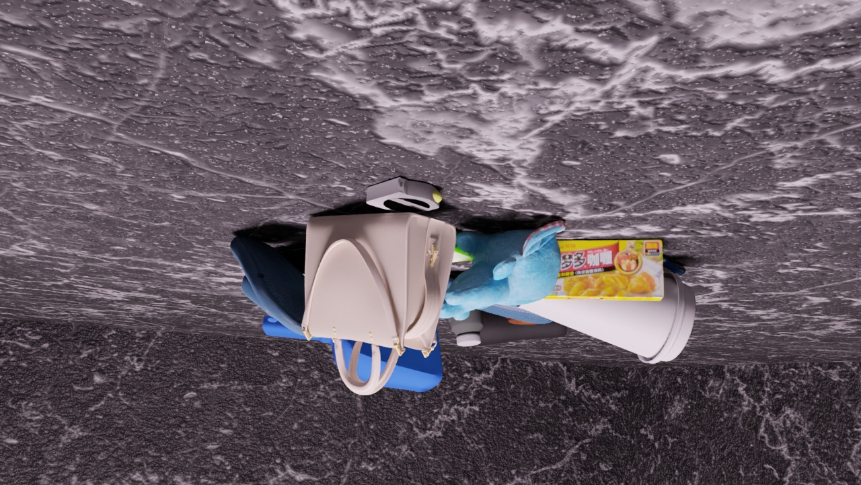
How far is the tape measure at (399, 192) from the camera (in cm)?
63.3
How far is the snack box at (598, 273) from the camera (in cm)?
79.5
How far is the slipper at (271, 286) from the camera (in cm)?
81.5
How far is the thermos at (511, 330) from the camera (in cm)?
130.3
